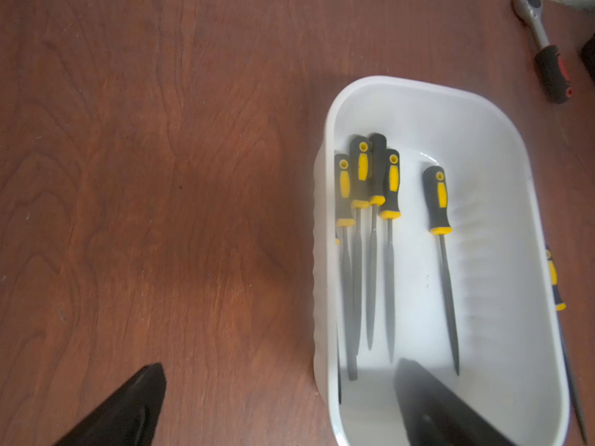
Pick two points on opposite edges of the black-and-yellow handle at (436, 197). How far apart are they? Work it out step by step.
Actual size ≈ 6.3 cm
Edge pixels: (432, 166), (441, 234)
Size in the image = √((441 - 432)² + (234 - 166)²) = 69 px
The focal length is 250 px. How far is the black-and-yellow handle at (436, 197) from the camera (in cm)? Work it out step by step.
Distance from the camera = focal length × actual size / size in the image = 250 × 6.3 / 69 = 22.8 cm
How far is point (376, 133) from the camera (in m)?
0.24
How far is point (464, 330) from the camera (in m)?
0.23
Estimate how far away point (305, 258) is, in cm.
21.6
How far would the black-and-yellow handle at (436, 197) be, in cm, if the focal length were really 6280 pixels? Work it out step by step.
Distance from the camera = focal length × actual size / size in the image = 6280 × 6.3 / 69 = 573.4 cm
